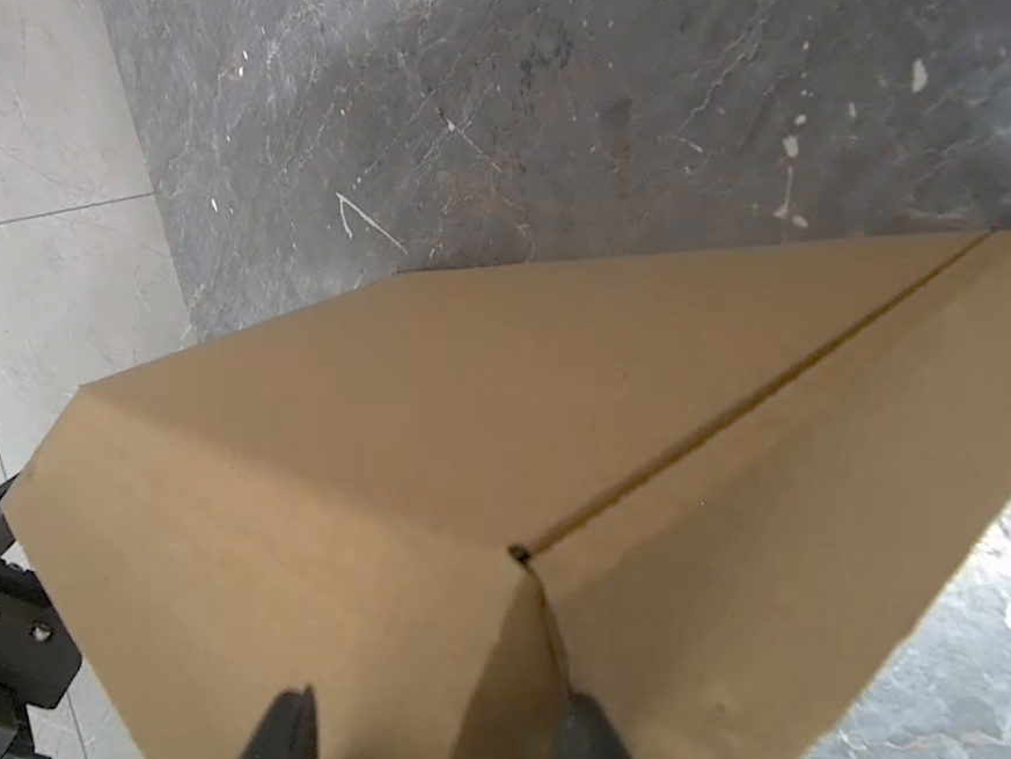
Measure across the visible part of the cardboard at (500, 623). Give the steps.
Physical size ≈ 17.3 cm
Edge pixels: (87, 655), (938, 590)
Size in pixels = sqrt((938 - 87)^2 + (655 - 590)^2) = 853 px
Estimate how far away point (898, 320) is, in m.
0.141
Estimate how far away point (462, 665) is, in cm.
8.3
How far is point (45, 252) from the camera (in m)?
0.745
